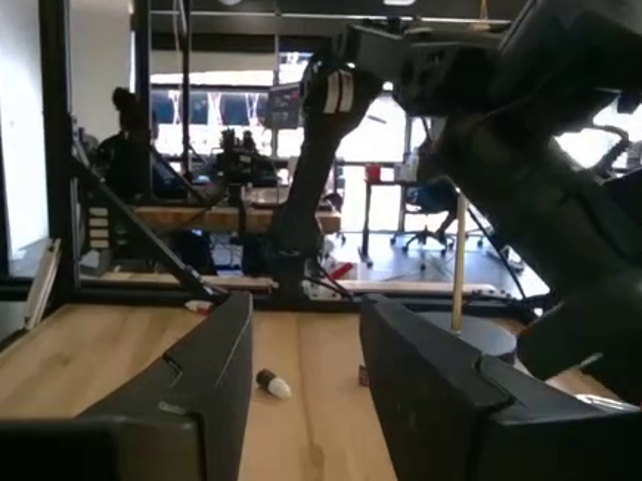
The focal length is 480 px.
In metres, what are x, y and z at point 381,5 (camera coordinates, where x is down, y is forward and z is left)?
(-2.438, 5.027, -0.614)

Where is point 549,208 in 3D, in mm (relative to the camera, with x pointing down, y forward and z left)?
(-17, 267, -120)

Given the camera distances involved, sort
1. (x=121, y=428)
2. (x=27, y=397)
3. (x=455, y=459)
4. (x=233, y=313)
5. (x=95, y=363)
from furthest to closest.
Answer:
(x=95, y=363) → (x=27, y=397) → (x=233, y=313) → (x=455, y=459) → (x=121, y=428)

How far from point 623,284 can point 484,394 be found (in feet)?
0.723

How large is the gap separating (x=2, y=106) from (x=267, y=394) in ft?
11.961

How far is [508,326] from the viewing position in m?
0.768

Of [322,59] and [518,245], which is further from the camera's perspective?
[322,59]

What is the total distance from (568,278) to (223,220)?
1605mm

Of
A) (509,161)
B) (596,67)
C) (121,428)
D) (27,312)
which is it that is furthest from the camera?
(27,312)

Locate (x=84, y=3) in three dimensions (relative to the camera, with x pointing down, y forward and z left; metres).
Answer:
(-1.969, 3.778, 1.959)

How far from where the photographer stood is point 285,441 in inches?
17.12

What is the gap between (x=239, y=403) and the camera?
0.084 m

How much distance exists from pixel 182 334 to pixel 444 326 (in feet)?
1.197

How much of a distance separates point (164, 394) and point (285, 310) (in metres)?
0.726

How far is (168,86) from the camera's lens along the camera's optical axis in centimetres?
428.4

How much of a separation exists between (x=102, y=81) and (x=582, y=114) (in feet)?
14.015

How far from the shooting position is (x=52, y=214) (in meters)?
0.718

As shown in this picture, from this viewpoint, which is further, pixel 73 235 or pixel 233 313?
pixel 73 235

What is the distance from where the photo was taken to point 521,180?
27.5 cm

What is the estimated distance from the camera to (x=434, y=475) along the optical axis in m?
0.073

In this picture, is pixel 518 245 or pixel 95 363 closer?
pixel 518 245

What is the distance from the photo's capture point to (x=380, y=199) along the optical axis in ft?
16.243

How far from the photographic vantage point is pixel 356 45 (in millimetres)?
449
